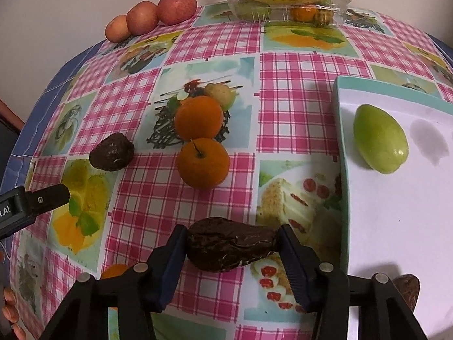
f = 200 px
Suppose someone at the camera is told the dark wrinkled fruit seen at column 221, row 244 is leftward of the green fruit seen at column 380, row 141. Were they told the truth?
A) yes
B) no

A)

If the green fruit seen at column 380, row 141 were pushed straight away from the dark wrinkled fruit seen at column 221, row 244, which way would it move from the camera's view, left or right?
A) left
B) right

B)

